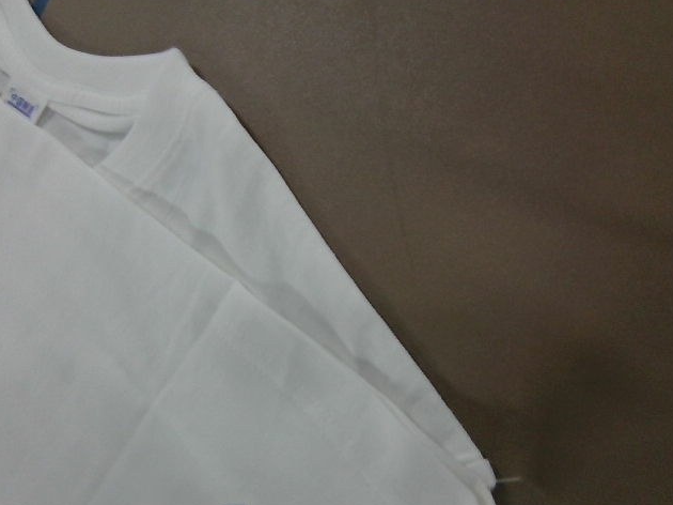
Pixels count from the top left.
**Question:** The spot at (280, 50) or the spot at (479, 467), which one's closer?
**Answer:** The spot at (479, 467)

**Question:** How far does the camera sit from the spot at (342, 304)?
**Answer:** 17.9 cm

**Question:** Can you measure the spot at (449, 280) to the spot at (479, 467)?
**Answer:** 6.0 cm

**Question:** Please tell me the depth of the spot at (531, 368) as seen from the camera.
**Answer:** 15.6 cm

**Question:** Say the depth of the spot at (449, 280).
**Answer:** 16.8 cm

